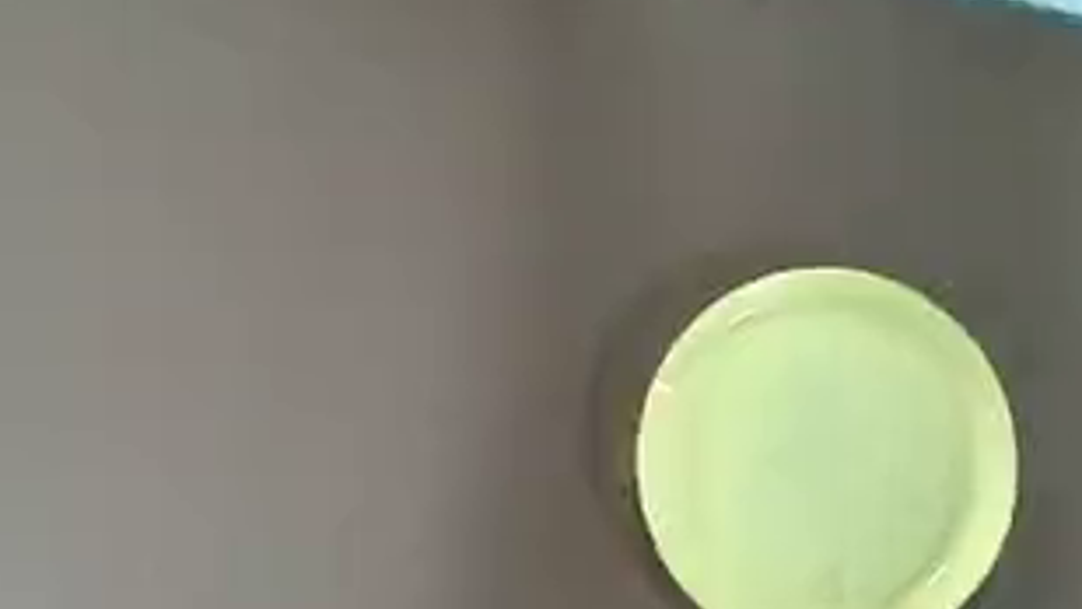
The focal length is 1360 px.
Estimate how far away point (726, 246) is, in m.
0.66
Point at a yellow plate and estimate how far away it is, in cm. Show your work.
Pixel: (828, 463)
Edge pixels: (635, 465), (1017, 465)
Apparent span = 1017 - 635 = 382 px
True span ≈ 18.6 cm
Depth = focal length × true span / apparent span = 1360 × 18.6 / 382 = 66.2 cm
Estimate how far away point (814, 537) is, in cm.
65.4
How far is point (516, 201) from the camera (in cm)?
65.8
